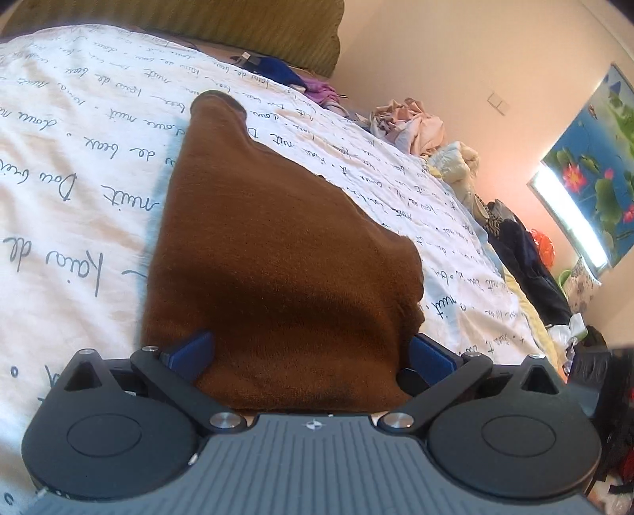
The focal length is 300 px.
Query: How far into the scene is the spot at pixel (87,276), counting from the camera? [centimetres] Roughly is fine.
Result: Approximately 12 cm.
Query: The spot at pixel (502,69) and the spot at pixel (349,56): distance? [centimetres] Roughly is fine.
Result: Estimated: 118 cm.
Query: am i right that the spot at pixel (77,201) is further from camera than the spot at pixel (349,56)
Result: No
